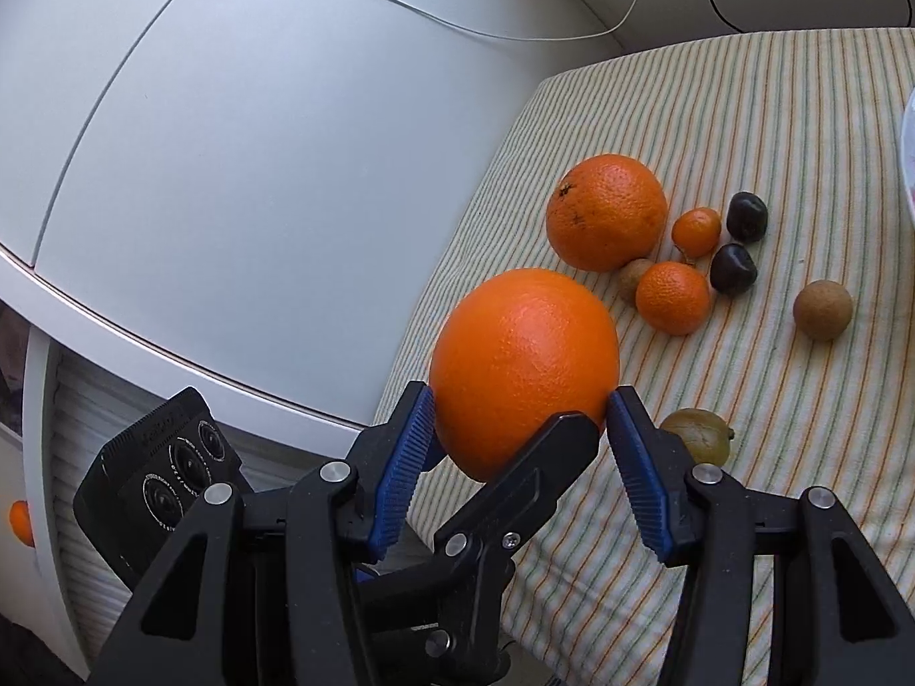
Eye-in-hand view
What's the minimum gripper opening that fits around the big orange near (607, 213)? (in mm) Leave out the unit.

71

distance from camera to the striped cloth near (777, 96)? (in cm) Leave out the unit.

19.9

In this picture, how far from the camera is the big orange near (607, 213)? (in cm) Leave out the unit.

20.7

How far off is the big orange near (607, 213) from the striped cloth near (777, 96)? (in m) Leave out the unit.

0.145

